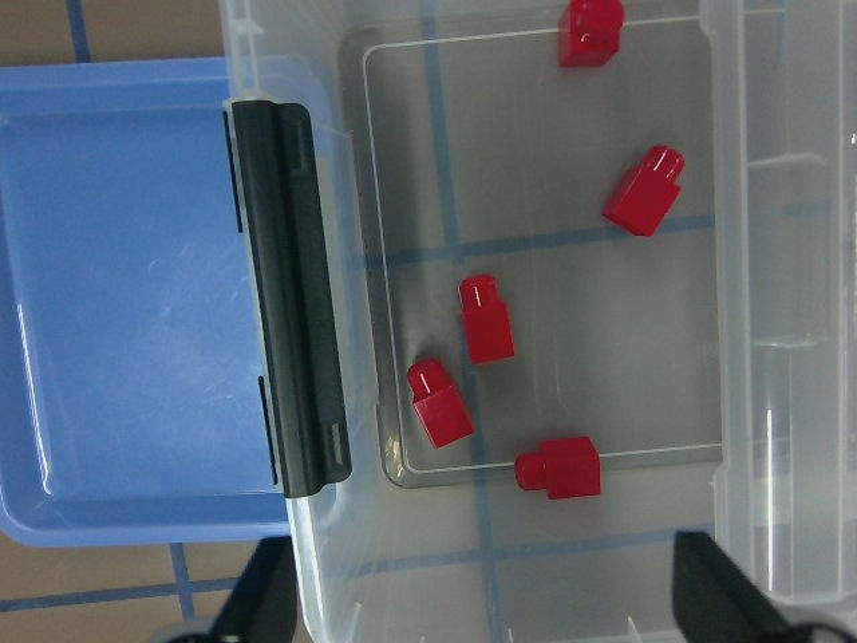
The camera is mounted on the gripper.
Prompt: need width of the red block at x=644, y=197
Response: approx. 3.7 cm

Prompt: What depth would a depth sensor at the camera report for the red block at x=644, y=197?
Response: approx. 40.0 cm

